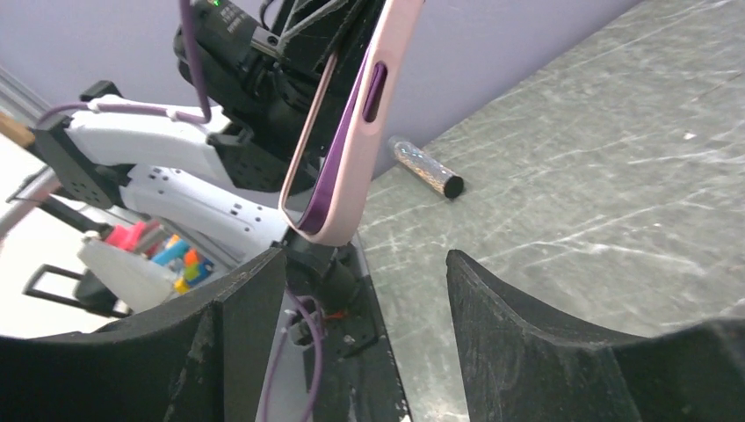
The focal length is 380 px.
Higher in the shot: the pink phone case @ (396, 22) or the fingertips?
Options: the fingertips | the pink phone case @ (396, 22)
the pink phone case @ (396, 22)
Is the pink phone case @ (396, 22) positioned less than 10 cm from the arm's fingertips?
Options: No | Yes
Yes
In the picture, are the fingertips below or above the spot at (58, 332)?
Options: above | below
above
